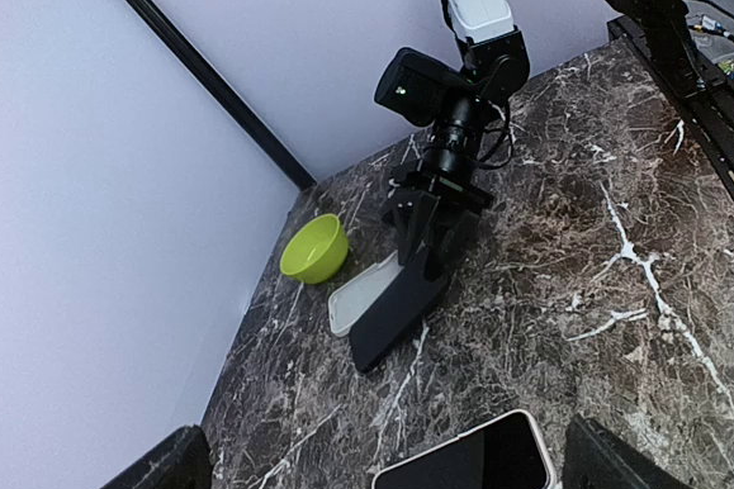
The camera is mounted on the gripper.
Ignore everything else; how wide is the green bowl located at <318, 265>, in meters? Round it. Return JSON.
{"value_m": 0.10}

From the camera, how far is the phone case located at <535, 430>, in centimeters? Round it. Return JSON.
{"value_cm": 28}

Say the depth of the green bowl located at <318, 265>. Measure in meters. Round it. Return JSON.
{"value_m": 0.58}

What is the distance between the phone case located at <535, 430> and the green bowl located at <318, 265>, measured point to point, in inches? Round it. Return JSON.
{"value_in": 15}

